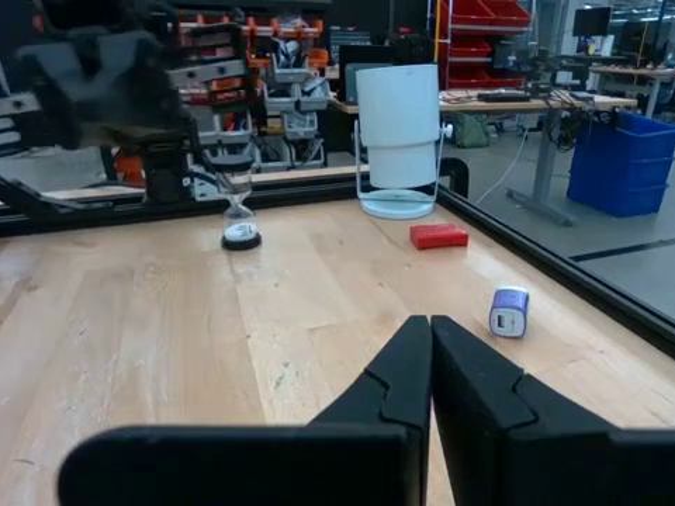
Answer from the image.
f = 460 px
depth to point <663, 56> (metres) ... 4.45
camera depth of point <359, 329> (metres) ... 0.38
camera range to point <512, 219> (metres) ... 2.81
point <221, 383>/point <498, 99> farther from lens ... point <498, 99>
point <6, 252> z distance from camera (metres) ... 0.55
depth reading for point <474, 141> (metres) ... 4.10
